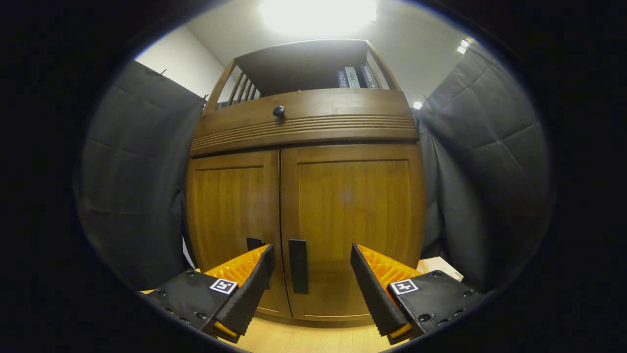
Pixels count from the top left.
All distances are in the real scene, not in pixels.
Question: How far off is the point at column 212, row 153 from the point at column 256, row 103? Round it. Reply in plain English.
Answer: A string stretched from the point at column 256, row 103 to the point at column 212, row 153 would measure 17 centimetres.

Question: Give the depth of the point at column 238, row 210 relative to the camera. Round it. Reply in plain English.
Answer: The camera sees the point at column 238, row 210 at a depth of 29 centimetres.

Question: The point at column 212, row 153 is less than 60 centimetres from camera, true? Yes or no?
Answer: Yes.

